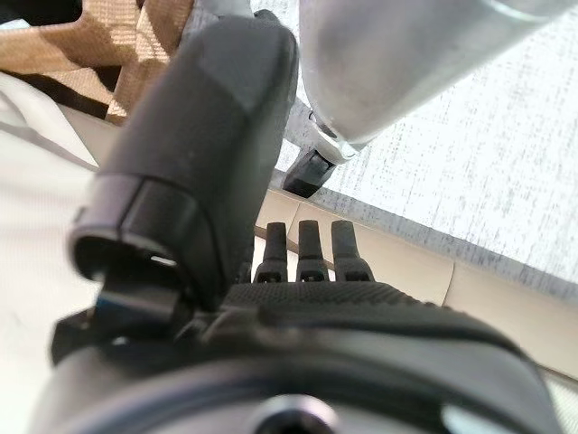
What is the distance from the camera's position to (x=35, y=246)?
0.23 meters

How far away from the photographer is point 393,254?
0.35 meters

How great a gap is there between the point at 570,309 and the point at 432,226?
31.3cm

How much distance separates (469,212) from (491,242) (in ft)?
0.27

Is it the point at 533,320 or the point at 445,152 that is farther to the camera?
the point at 445,152

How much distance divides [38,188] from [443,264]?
47.0 centimetres

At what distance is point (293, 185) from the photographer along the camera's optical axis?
64.8cm

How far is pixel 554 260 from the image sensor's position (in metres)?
0.59

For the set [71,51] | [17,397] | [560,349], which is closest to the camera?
[17,397]

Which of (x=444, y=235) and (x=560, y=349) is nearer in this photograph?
(x=560, y=349)

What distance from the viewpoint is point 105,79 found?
1.747 feet

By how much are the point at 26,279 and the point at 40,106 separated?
287 mm

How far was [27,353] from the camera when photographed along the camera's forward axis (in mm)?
194

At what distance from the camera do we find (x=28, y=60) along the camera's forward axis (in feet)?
1.58

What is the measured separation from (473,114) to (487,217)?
0.23 m

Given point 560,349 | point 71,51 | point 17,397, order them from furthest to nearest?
point 71,51 > point 560,349 > point 17,397

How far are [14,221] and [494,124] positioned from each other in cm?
82.9

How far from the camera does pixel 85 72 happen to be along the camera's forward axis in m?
0.53

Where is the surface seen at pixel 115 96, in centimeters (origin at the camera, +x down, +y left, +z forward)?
(-23.0, 29.7, 53.4)

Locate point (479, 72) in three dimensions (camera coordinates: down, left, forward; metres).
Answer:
(-0.308, -0.461, 0.595)

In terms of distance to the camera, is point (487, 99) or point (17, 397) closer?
point (17, 397)

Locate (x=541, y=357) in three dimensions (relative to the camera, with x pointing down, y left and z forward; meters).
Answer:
(0.163, -0.310, 0.303)

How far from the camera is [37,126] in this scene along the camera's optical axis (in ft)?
1.15
